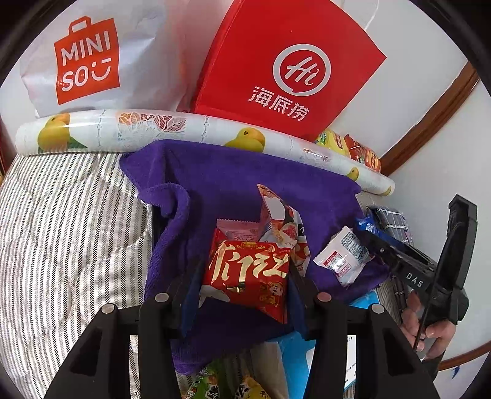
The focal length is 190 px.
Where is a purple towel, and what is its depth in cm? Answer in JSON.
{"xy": [198, 183], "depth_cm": 20.9}
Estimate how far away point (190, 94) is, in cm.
24.3
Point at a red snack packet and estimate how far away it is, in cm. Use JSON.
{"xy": [244, 273], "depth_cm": 9.5}
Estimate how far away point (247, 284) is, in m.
0.09
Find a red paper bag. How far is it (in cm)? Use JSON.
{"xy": [285, 65], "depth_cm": 18.0}
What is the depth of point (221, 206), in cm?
21.1
